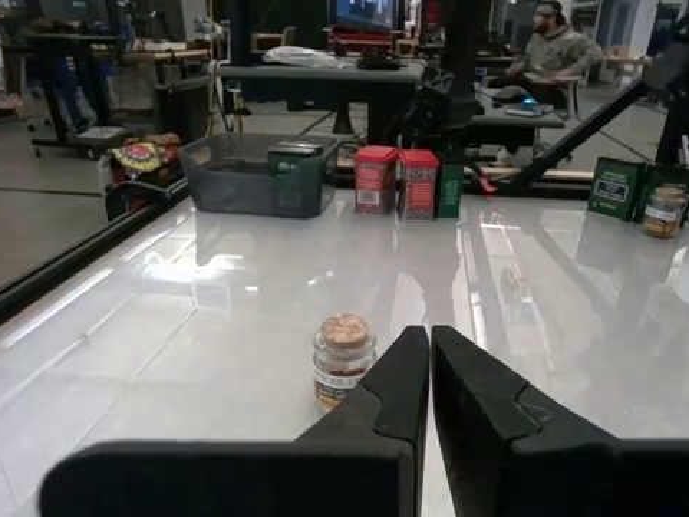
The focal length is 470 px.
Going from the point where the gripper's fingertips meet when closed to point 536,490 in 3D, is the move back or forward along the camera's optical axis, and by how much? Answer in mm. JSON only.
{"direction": "back", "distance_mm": 61}

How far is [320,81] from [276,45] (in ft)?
1.054

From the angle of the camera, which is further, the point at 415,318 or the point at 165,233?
the point at 165,233

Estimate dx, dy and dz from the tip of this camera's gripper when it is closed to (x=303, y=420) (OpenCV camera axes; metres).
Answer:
(-0.046, 0.085, 0.197)

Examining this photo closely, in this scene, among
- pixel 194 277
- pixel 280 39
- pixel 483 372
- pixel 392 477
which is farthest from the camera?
pixel 280 39

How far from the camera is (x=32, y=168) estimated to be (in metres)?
3.821

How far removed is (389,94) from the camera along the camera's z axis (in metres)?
1.088

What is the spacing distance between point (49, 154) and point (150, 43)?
1300 millimetres

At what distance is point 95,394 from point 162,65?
397.7 centimetres

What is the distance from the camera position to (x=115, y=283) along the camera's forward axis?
1.557ft

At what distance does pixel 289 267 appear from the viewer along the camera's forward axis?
0.503 metres

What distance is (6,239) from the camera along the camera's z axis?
105.38 inches

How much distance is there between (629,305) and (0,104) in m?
5.076

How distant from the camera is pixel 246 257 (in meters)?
0.525

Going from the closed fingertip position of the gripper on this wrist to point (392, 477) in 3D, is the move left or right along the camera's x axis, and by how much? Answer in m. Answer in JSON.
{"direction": "left", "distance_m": 0.017}

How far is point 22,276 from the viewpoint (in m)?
0.453

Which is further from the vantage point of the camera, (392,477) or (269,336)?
(269,336)

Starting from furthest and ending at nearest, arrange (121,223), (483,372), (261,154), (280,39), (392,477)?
(280,39) → (261,154) → (121,223) → (483,372) → (392,477)

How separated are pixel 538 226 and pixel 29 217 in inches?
125.30

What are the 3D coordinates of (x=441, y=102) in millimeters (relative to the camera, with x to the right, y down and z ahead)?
(139, -222, 653)

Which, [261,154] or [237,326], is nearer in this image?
[237,326]

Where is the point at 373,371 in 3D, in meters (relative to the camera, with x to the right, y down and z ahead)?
(0.005, 0.019, 0.080)

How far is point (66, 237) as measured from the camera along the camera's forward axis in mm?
2680

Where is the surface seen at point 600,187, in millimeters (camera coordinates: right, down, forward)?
(369, -103, 638)

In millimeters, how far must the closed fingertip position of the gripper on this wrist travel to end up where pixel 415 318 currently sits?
308

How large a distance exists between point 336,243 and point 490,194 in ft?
0.983

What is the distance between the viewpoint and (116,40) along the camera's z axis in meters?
3.614
